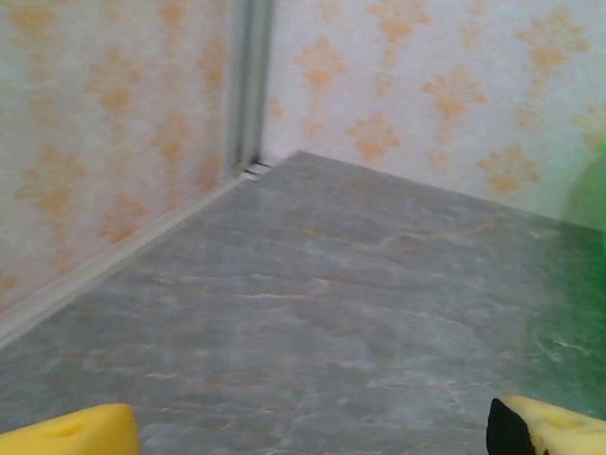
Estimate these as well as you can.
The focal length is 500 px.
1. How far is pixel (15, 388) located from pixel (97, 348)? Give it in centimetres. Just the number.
4.2
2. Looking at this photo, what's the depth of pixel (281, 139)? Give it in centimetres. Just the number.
58.7
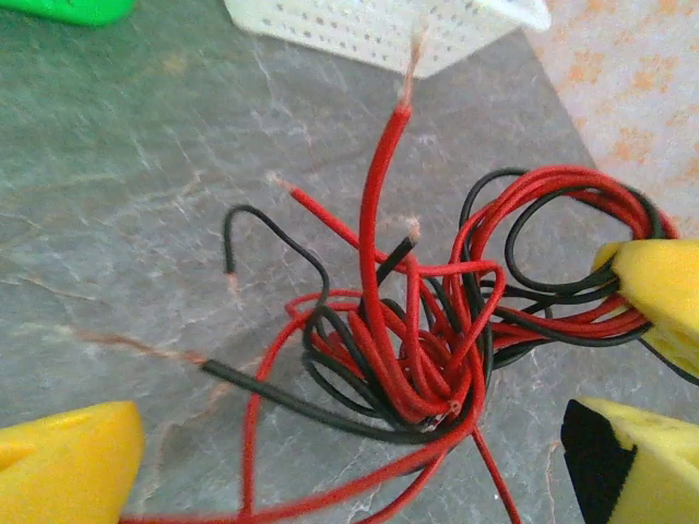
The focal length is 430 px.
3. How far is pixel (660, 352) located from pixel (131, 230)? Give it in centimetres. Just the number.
22.1
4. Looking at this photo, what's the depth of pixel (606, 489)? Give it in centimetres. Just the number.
7.9
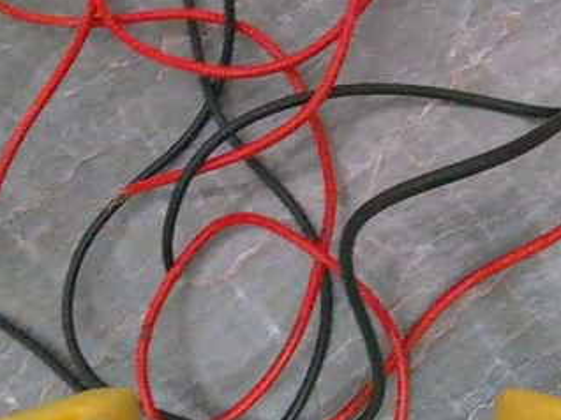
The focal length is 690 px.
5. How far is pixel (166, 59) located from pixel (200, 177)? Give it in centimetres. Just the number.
3.7
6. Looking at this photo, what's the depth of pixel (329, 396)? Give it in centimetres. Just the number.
19.5
